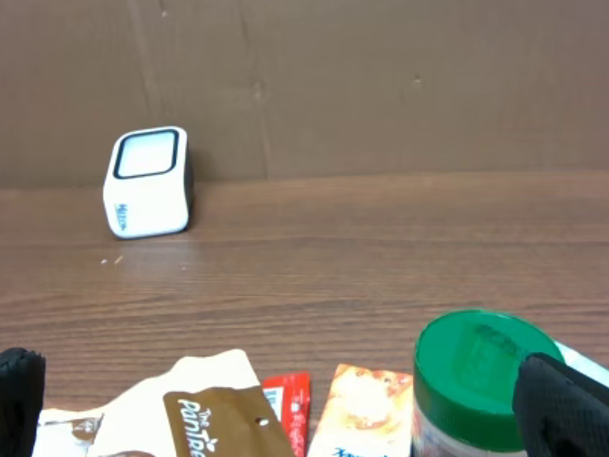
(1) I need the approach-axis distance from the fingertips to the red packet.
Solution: 0.167 m.
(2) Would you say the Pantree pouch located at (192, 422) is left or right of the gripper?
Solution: Left.
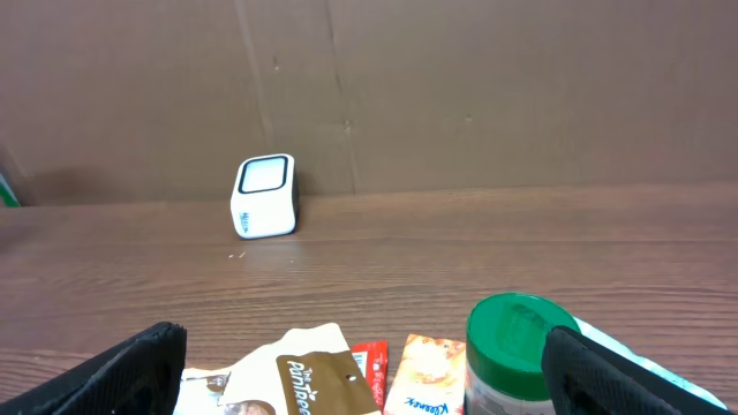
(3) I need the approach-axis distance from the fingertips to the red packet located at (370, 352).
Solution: 0.167 m.
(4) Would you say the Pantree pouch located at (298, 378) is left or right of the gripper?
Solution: Left.
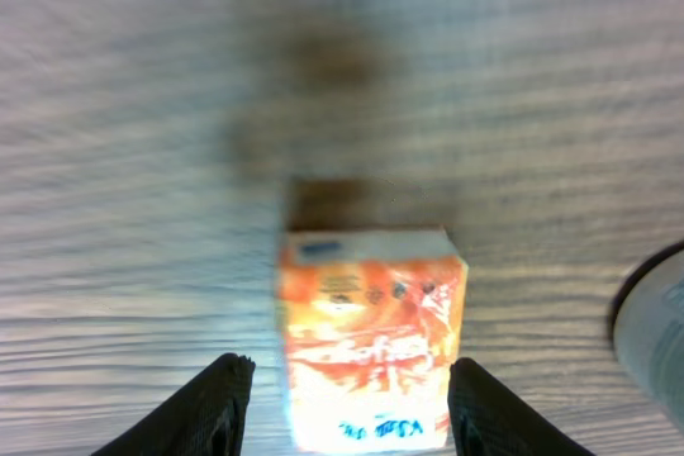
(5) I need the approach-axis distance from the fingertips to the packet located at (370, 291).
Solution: 0.021 m.
